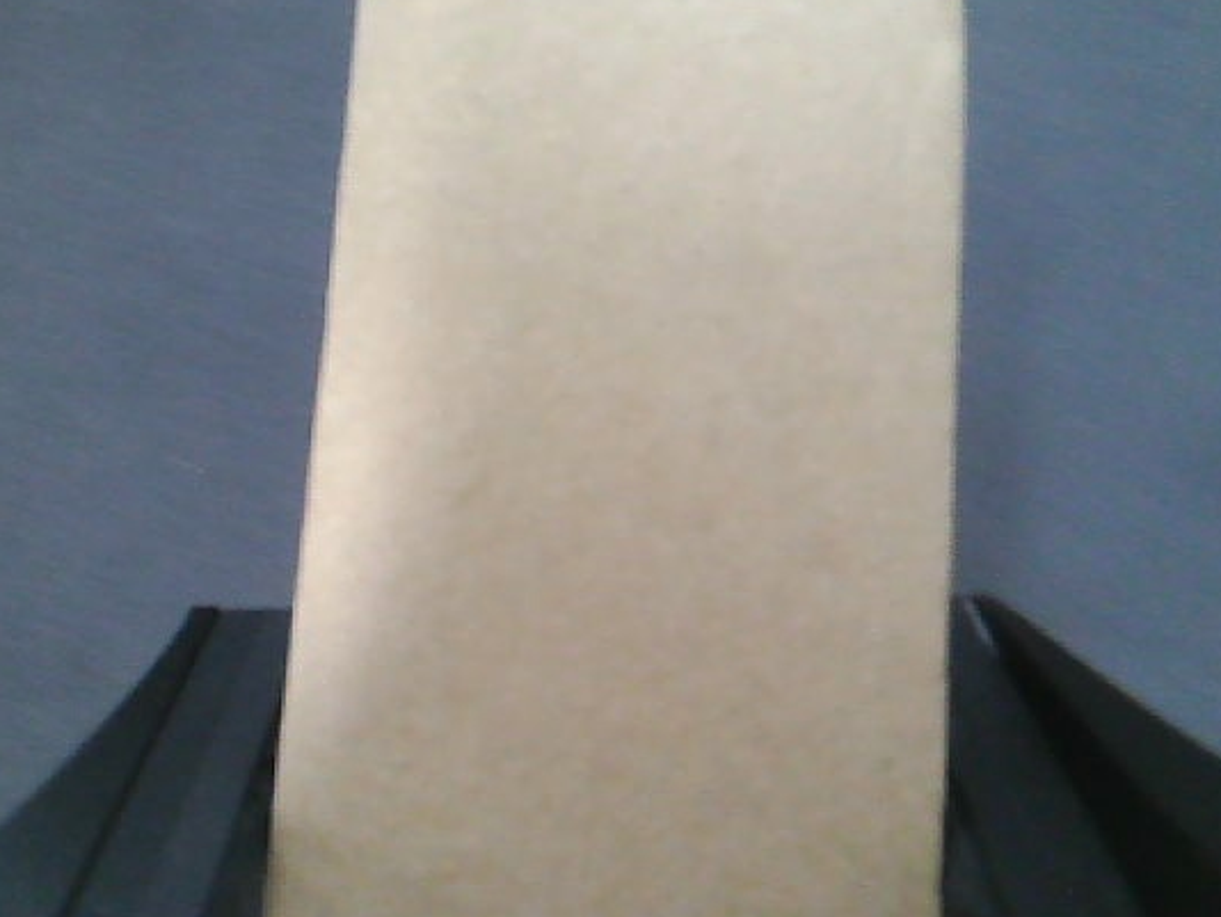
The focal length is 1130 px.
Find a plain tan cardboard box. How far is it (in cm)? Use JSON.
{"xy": [616, 682], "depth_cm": 8.3}
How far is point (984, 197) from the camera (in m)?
0.327
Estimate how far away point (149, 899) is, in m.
0.071
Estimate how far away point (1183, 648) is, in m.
0.304
